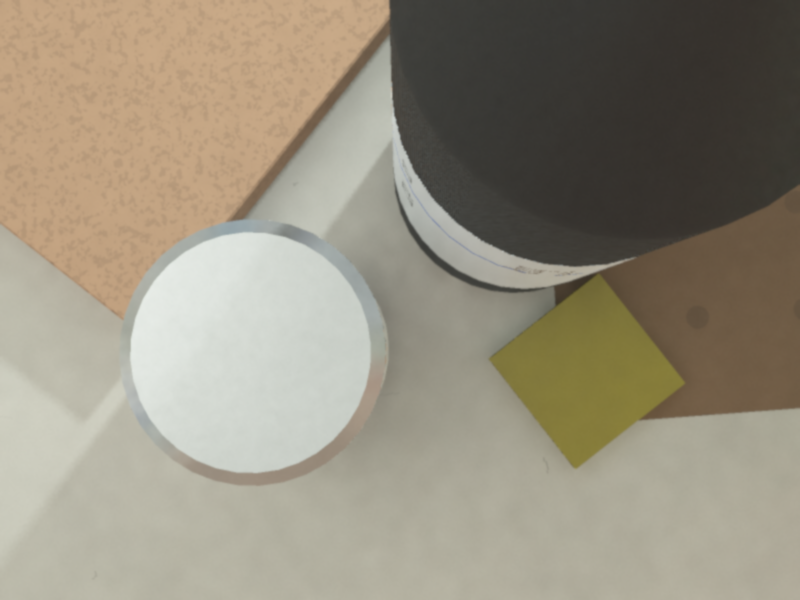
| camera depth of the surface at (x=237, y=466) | 328 millimeters. |
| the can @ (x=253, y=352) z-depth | 330 millimeters. |
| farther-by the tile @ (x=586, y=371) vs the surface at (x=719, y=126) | 251 millimeters. |
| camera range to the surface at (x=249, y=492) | 438 millimeters. |
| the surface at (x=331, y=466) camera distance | 438 millimeters. |
